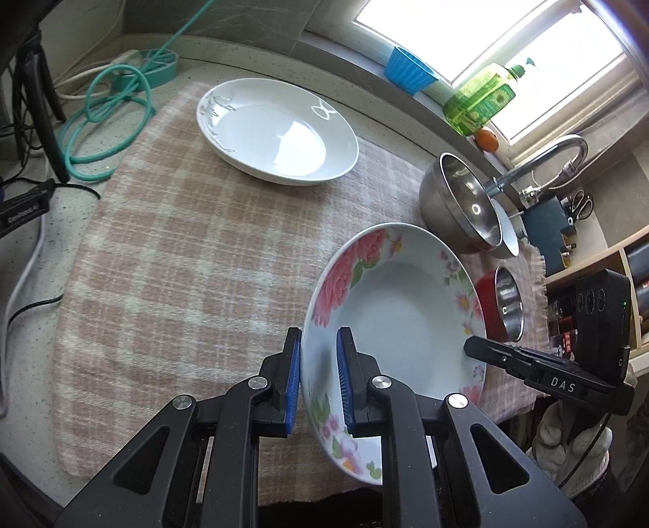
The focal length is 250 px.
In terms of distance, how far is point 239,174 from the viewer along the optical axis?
0.690 ft

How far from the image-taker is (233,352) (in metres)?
0.162

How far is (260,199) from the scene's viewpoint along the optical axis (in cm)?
21.1

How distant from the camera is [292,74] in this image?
342mm

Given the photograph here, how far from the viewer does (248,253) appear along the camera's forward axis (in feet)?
0.629

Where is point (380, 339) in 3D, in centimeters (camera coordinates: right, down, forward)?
(4.2, 4.9, 16.6)

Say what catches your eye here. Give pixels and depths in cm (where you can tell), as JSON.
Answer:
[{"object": "teal hose", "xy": [109, 122]}, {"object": "checked cloth", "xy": [182, 243], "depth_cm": 16.9}, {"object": "tap", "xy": [543, 158]}]

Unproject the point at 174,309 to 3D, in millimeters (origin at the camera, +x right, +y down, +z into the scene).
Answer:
(-102, 28, 153)

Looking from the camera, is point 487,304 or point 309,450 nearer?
point 309,450

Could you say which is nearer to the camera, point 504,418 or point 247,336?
point 247,336

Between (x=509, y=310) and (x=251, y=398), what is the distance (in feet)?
1.287

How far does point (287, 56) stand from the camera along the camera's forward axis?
12.39 inches

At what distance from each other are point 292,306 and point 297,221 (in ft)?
0.253

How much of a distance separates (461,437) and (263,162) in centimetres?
25.1

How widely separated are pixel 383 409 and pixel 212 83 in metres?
0.437

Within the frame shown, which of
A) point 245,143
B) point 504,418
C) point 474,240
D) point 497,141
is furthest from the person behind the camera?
point 497,141

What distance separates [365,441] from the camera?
0.400 ft

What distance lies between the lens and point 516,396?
328mm
